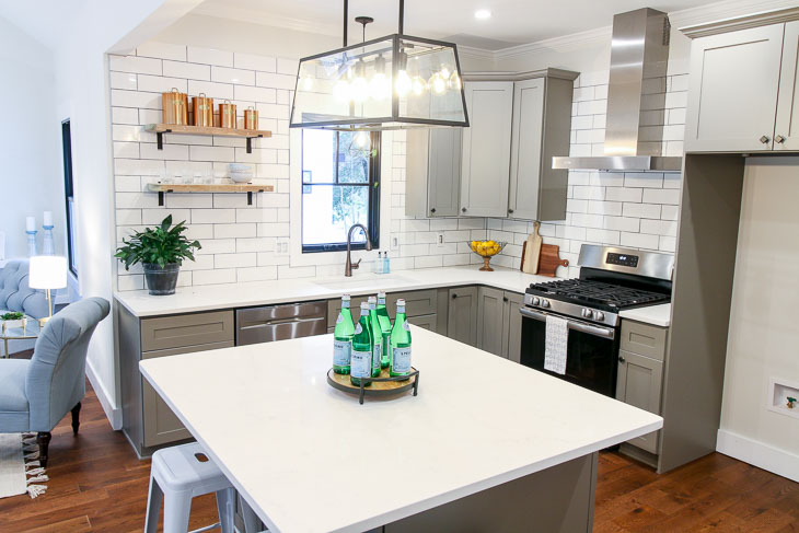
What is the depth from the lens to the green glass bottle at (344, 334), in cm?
231.8
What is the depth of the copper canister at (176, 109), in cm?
388.9
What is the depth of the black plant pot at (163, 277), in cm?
384.0
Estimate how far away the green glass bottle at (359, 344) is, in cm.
220.7
